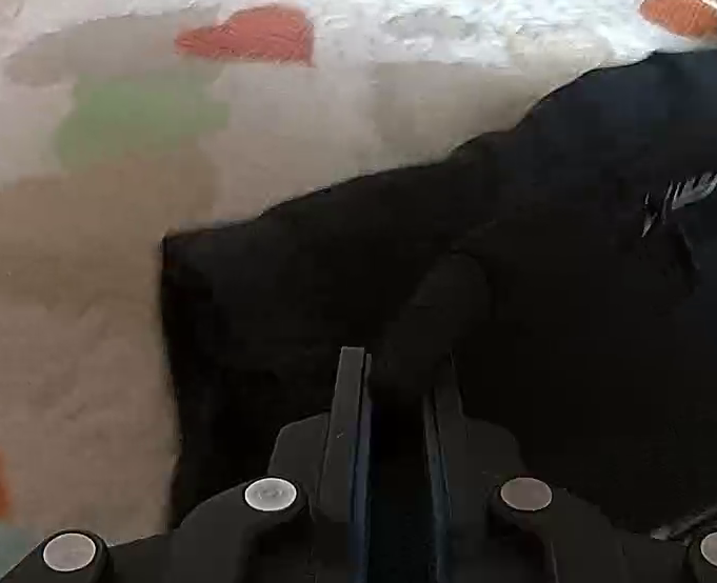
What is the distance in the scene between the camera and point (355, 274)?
0.205 meters

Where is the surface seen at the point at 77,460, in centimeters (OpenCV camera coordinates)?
(-9.1, 5.6, 19.2)

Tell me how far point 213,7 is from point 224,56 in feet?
0.231

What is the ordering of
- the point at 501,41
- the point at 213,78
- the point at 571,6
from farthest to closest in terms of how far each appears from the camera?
1. the point at 571,6
2. the point at 501,41
3. the point at 213,78

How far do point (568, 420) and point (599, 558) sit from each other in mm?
126

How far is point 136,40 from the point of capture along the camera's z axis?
1.241 feet

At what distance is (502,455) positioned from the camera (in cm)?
9.2

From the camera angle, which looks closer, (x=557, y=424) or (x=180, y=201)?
(x=557, y=424)

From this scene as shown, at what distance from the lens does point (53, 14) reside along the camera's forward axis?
0.399m

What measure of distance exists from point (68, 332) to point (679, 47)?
1.437 feet

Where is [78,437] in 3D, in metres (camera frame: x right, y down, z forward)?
(-0.092, 0.050, 0.198)

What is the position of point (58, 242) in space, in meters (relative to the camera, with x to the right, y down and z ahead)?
(-0.129, -0.018, 0.258)

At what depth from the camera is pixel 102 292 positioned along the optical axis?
242 millimetres

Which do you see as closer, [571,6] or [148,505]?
[148,505]

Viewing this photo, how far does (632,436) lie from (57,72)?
1.186 feet

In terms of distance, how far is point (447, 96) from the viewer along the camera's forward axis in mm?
352

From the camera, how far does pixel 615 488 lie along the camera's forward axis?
0.176 m

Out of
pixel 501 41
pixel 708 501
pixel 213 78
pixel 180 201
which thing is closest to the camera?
pixel 708 501

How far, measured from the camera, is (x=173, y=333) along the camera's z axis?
0.742 ft

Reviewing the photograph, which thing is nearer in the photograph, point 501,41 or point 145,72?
point 145,72

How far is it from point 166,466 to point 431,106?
9.37 inches

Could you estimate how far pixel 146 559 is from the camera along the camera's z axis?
0.240 ft

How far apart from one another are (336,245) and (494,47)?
25.3 cm
